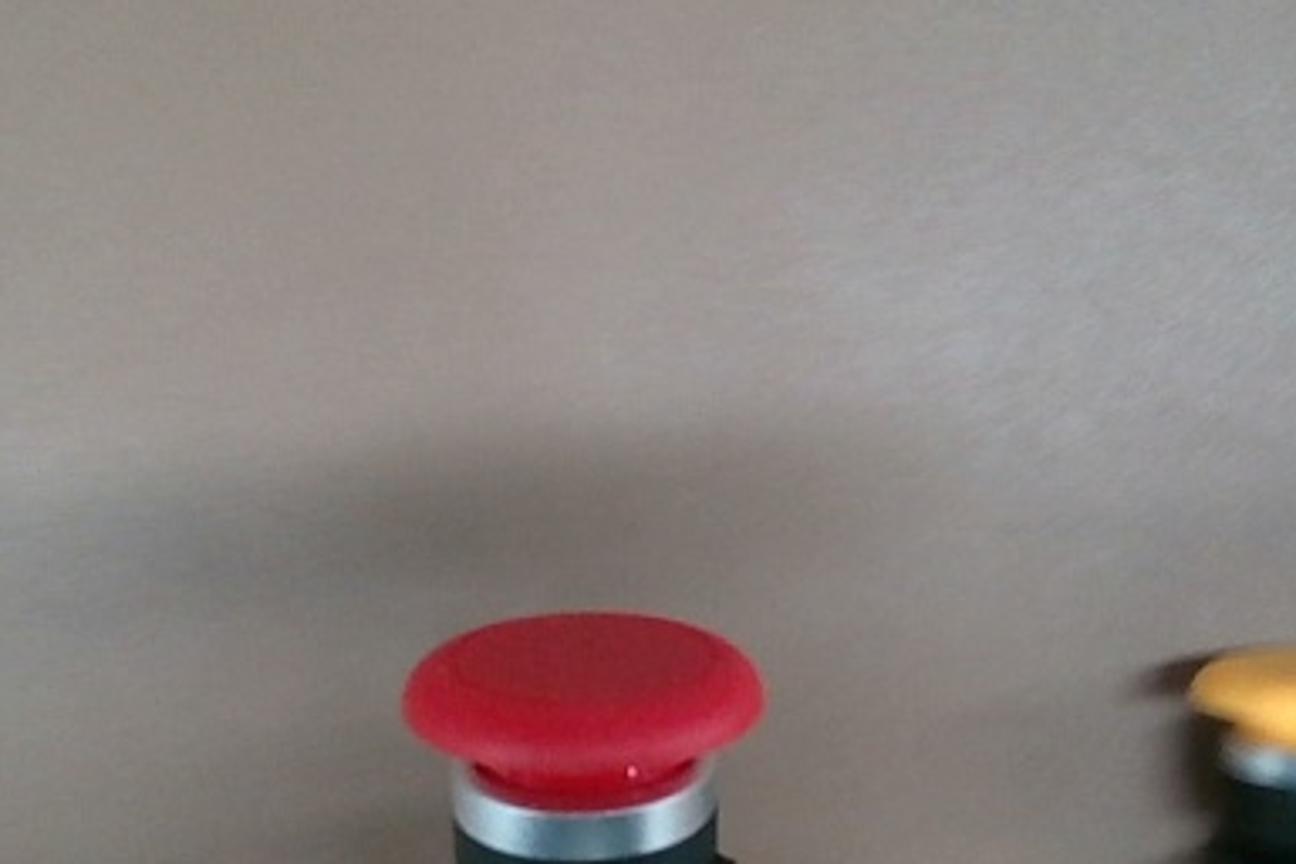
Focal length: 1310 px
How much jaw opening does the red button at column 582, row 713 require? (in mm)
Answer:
39 mm
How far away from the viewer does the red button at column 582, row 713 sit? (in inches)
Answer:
5.4 in
